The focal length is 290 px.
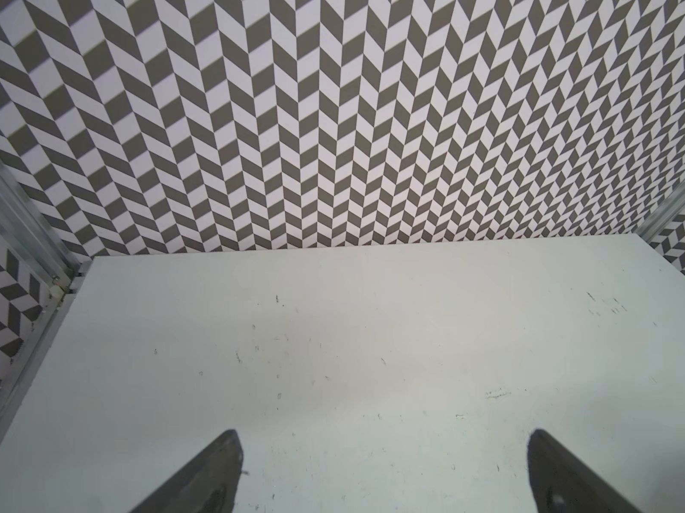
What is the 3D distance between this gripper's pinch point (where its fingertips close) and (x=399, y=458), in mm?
257

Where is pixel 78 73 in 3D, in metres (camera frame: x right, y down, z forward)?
(-0.267, -0.173, 0.351)

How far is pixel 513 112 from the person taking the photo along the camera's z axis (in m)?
0.432

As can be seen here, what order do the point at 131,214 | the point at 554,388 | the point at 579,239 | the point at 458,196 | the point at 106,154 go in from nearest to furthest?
the point at 554,388, the point at 106,154, the point at 131,214, the point at 458,196, the point at 579,239

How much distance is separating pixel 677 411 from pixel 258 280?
636mm

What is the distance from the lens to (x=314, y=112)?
15.72 inches

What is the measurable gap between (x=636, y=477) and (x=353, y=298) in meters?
0.407

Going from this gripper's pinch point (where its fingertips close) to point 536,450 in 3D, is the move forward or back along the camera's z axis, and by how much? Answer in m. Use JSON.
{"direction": "back", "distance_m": 0.018}

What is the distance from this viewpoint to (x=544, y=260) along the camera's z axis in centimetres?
55.3

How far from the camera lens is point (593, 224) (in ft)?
2.020

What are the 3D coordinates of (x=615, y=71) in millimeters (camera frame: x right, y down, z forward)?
(413, -265, 411)

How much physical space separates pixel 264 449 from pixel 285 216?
12.46 inches

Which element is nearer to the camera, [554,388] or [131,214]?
[554,388]

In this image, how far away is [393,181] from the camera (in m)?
0.482

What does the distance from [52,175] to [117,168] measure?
0.070 metres

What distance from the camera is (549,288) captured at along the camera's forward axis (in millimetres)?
495

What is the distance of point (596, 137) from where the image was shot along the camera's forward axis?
47.9 centimetres

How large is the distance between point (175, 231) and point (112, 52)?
21.5cm

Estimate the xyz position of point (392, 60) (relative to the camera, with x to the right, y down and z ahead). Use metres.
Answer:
(0.066, -0.227, 0.371)

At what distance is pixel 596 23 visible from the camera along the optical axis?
14.53 inches

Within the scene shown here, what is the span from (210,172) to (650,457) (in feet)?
2.196

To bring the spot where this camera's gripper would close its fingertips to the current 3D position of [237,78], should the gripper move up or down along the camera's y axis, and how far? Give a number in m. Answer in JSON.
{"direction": "up", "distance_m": 0.248}

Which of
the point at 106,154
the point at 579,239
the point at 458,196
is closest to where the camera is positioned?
the point at 106,154

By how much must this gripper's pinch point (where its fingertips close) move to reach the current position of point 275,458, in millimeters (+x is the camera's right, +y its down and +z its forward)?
(-78, 136, 201)

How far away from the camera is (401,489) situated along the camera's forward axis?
0.896 ft

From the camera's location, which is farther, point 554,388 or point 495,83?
point 495,83
